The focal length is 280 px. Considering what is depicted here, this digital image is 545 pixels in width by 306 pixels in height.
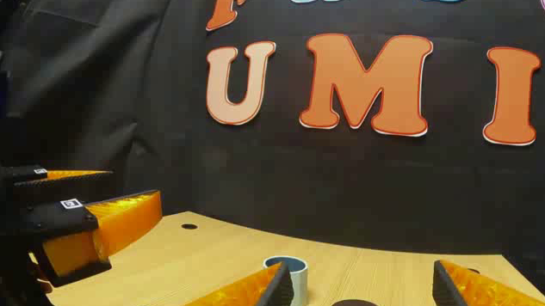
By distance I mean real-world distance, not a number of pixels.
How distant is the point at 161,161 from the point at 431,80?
0.98 meters

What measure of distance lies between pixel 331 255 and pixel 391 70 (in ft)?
1.93

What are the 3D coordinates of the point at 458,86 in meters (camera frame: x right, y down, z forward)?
(0.460, -0.198, 0.568)

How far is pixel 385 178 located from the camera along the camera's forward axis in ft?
2.29

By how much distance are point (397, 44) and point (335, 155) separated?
390 mm

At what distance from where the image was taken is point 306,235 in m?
0.83

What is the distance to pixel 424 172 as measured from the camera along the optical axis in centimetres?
64.4

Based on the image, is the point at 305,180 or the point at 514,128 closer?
the point at 514,128

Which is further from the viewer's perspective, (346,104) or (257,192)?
(257,192)

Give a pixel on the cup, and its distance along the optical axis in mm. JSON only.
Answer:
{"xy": [300, 290], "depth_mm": 427}

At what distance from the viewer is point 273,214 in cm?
87.7

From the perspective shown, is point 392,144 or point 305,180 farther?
point 305,180

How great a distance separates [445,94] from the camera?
0.59 metres

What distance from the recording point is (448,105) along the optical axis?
23.16 inches

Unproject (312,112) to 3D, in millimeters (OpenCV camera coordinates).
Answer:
(109, -130, 769)

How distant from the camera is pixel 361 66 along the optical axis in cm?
68.4

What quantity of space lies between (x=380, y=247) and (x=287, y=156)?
1.363 ft

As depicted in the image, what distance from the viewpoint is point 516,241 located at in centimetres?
52.0
